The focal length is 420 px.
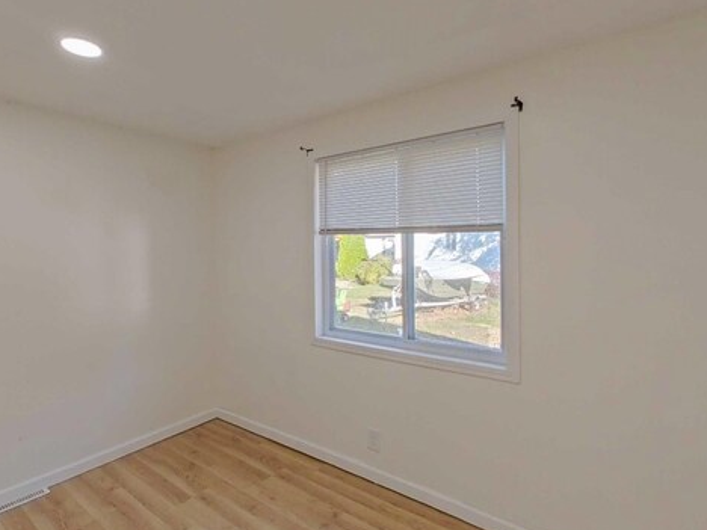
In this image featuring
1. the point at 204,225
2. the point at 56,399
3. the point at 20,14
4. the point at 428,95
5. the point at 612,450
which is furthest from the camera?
the point at 204,225

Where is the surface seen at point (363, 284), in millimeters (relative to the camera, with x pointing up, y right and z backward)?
(-127, 66, -2782)

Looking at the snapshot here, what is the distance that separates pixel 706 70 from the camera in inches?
60.6

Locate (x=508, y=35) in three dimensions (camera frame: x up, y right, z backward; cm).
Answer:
(98, 66, -171)

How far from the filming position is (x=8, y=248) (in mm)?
2417

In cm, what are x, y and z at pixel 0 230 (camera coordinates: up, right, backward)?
(20, -203, -238)

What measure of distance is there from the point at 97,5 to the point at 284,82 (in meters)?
0.91

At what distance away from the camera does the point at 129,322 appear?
302 cm

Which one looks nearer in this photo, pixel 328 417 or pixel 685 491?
pixel 685 491

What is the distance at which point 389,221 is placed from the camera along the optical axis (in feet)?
8.27

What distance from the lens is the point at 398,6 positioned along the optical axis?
150cm

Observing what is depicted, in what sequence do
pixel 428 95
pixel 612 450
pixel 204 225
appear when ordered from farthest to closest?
pixel 204 225 → pixel 428 95 → pixel 612 450

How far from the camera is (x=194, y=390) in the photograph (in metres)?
3.47

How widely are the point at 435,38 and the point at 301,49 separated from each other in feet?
1.95

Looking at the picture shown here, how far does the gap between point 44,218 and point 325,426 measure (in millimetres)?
2225

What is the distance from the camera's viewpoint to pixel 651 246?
1.68 m

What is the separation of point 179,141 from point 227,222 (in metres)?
0.74

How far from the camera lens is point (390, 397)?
2515mm

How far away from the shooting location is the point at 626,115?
170 centimetres

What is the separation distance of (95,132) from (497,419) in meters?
3.06

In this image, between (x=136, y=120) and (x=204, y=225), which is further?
(x=204, y=225)

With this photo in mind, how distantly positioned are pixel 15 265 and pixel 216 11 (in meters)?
1.99

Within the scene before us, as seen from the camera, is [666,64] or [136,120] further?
[136,120]
